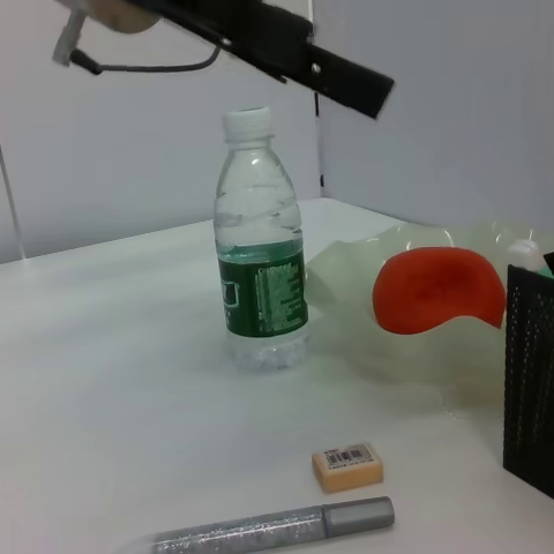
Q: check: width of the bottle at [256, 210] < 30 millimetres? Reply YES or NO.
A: NO
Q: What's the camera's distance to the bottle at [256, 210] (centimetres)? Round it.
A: 45 centimetres
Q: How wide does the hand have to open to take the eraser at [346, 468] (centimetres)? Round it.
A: 2 centimetres
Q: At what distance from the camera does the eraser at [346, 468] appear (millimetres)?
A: 357 millimetres
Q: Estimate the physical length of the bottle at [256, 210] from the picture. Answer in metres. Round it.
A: 0.18 metres
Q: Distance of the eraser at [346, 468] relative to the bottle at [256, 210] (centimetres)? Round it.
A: 18 centimetres
